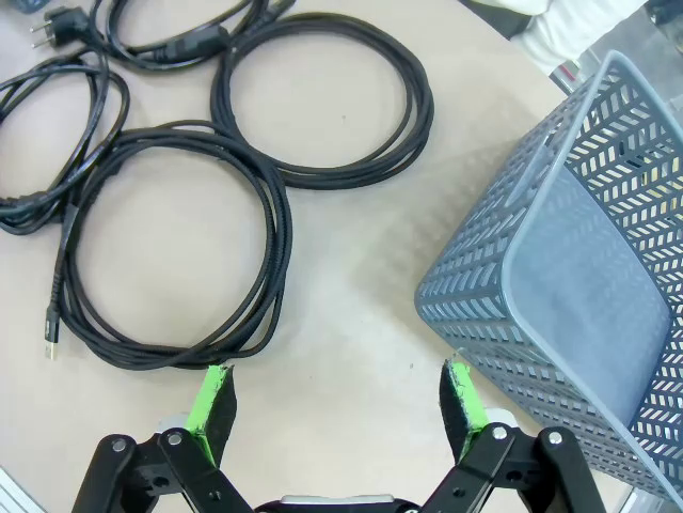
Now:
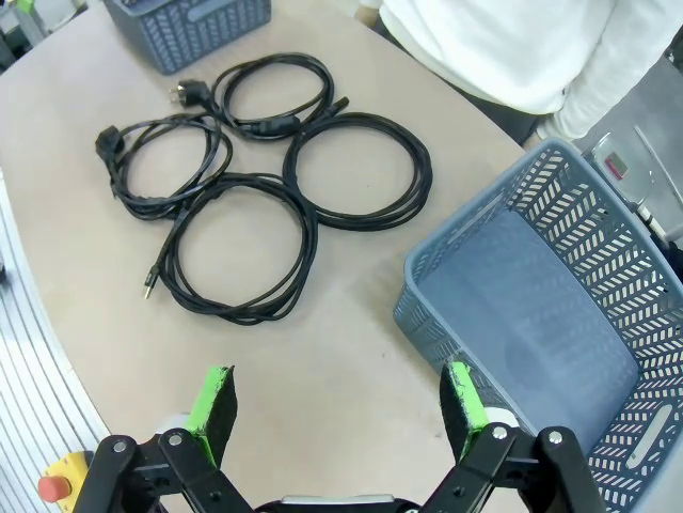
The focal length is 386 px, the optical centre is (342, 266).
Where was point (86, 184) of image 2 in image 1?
out of view
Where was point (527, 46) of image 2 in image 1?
out of view
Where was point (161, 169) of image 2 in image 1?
[32, 147]
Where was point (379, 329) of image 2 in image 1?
[399, 331]
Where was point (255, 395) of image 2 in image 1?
[248, 462]
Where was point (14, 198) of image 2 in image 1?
out of view
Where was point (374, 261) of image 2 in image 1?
[374, 231]
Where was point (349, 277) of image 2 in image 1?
[343, 262]
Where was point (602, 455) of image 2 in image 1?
[651, 420]
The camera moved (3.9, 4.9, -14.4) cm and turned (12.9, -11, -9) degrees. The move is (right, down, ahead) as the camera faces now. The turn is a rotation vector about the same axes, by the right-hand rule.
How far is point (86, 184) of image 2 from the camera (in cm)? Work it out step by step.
In image 1: out of view, so can't triangulate
Estimated depth ~ 42.0 cm
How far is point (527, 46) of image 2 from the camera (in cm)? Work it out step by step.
In image 1: out of view, so can't triangulate
Estimated depth ~ 39.6 cm
